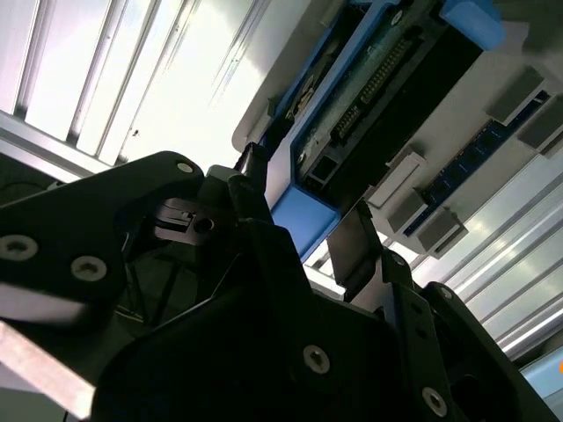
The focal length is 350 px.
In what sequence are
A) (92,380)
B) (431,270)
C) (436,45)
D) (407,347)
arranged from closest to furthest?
(92,380), (407,347), (436,45), (431,270)

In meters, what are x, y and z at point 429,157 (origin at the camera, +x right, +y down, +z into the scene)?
(0.117, -0.040, 0.271)

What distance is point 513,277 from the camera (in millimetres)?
344

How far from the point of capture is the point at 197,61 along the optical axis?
0.243m

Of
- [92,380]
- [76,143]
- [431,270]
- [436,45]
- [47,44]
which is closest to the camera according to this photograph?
[92,380]

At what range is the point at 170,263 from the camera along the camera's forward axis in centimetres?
132.6

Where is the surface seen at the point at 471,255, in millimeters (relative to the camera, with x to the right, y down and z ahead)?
(183, 44, 331)

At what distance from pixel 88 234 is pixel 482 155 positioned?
0.259m

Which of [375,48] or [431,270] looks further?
[431,270]

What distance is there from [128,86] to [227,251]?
206 mm

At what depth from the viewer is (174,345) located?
62 mm

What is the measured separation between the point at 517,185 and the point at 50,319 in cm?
33.7

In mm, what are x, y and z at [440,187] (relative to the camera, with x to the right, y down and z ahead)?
(125, -17, 270)

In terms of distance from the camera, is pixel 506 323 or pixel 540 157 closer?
pixel 540 157

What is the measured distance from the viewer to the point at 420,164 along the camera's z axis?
0.866ft

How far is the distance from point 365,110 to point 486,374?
81 millimetres

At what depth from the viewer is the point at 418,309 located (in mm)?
92

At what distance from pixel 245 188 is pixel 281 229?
0.023m

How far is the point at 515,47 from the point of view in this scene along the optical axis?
124mm

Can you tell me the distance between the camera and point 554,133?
0.237 metres

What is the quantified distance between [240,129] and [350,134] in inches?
6.51

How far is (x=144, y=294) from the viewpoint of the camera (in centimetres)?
123.2

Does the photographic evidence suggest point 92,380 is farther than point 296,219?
No
